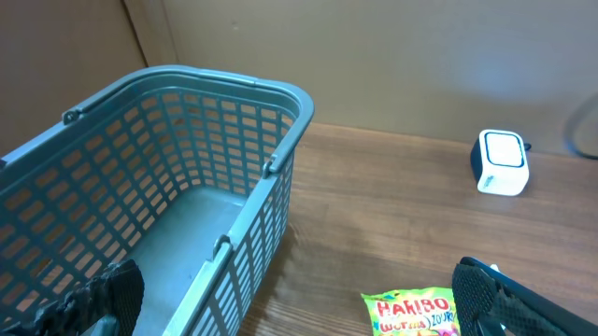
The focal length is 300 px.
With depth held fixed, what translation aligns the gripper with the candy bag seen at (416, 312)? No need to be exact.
right: 168 mm, down: 305 mm

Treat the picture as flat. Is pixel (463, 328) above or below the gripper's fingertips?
below

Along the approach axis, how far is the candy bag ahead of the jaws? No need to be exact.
228 mm

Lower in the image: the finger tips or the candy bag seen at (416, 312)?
the candy bag seen at (416, 312)

